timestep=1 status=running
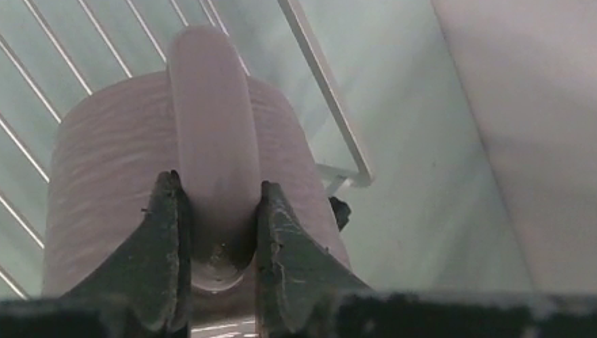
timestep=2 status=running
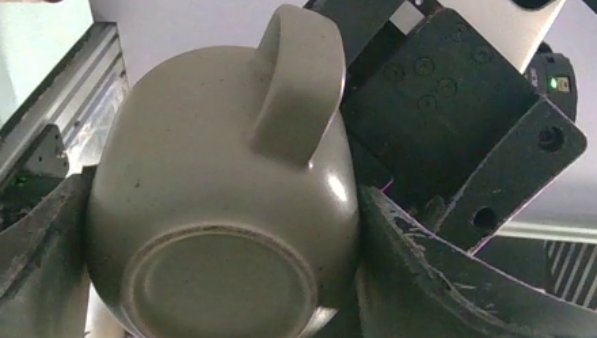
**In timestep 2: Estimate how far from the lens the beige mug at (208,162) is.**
~4.3 in

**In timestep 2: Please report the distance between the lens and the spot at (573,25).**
~28.4 in

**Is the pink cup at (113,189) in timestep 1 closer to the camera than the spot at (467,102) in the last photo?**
yes

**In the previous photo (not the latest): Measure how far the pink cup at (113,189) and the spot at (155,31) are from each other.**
~9.5 in

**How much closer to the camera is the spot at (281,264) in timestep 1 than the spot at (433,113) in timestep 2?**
4.0 in

